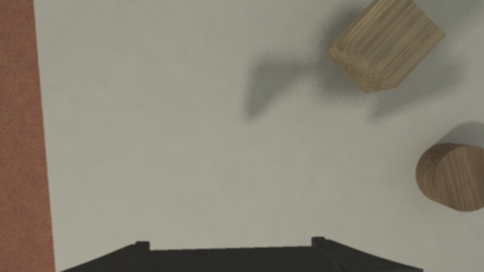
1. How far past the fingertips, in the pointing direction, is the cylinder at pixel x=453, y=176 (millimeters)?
about 75mm
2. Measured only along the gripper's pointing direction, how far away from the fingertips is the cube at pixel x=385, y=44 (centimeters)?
about 5.5cm
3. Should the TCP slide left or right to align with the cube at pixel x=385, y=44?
right
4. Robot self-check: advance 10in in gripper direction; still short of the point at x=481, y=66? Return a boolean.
false
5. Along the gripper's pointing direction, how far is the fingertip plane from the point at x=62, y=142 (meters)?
about 0.109m
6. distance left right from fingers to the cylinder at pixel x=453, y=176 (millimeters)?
183mm to the right
